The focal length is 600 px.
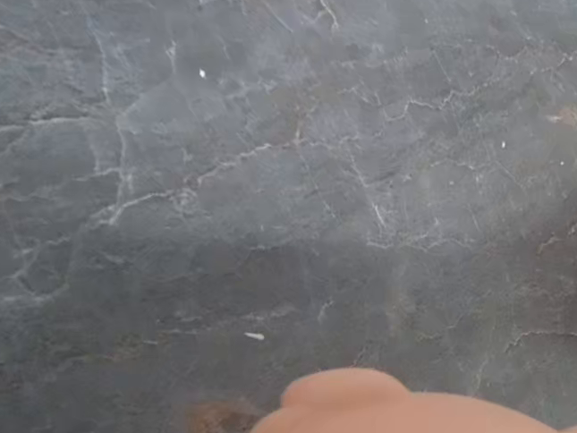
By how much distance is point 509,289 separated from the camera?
241mm

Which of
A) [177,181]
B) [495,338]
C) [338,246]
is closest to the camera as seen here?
[177,181]

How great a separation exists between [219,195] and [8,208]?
50 millimetres

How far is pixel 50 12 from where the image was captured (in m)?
0.177

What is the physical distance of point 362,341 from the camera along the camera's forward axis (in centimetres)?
19.6

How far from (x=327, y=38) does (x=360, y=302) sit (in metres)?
0.087

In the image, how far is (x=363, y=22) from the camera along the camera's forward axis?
0.772 feet

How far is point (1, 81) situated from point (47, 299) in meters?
0.048

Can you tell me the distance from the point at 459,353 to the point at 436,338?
1.3 cm

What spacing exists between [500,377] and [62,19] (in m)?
0.177

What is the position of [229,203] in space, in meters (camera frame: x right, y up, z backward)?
(-0.015, 0.002, -0.186)

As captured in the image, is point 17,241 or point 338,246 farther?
point 338,246

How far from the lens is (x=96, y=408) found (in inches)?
6.02

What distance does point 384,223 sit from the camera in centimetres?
21.5

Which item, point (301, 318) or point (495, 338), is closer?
point (301, 318)

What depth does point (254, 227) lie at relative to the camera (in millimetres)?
188

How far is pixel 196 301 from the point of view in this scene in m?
0.173

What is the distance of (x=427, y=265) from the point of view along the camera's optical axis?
22.0 cm

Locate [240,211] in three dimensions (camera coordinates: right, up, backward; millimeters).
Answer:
(-12, 0, -187)

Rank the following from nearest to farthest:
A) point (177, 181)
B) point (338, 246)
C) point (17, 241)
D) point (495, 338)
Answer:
1. point (17, 241)
2. point (177, 181)
3. point (338, 246)
4. point (495, 338)

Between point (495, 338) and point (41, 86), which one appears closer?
point (41, 86)

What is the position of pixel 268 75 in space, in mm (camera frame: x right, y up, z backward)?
(-4, 40, -206)
